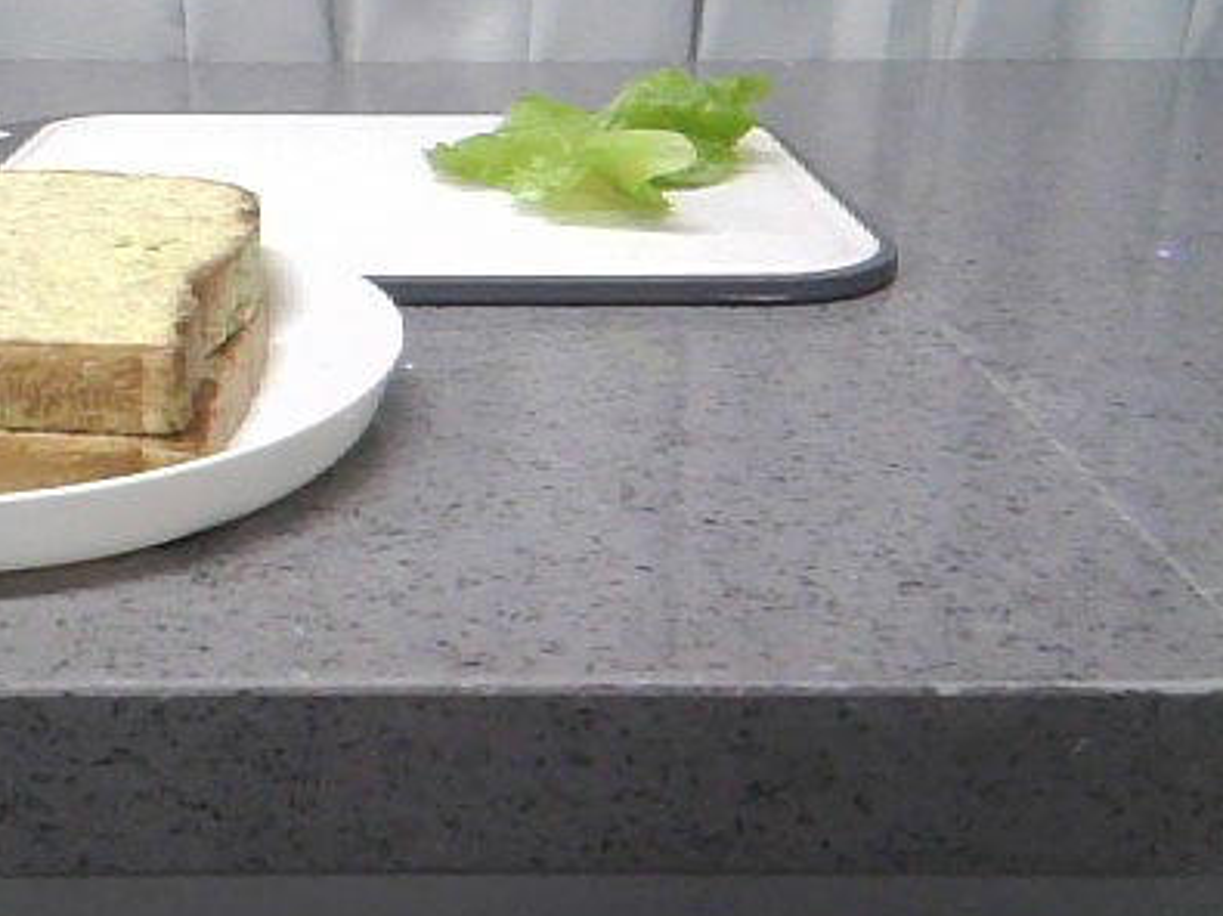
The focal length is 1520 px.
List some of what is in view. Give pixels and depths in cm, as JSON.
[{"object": "green lettuce leaf", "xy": [623, 156], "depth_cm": 48.4}, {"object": "white round plate", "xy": [332, 348], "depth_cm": 39.8}]
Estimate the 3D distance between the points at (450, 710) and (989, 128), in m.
0.714
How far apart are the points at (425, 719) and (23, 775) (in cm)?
7.1
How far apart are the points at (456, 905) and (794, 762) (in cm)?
7.6
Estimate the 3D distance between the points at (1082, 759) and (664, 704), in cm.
7.4
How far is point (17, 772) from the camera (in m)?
0.264
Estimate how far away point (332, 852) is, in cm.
27.1
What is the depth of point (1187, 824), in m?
0.269
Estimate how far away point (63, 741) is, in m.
0.262
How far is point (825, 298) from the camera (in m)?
0.441
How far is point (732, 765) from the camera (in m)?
0.264
